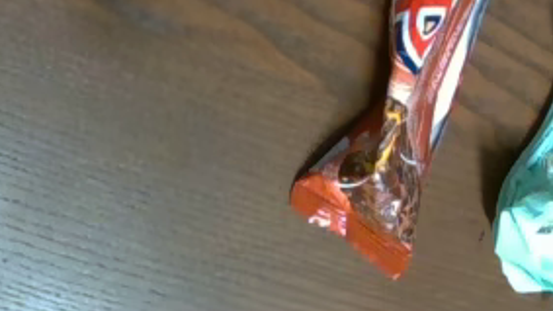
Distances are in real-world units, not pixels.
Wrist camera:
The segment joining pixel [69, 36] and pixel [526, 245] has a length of 7.4 in.
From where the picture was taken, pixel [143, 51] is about 9.2 in away.
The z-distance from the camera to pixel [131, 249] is 9.8 in.
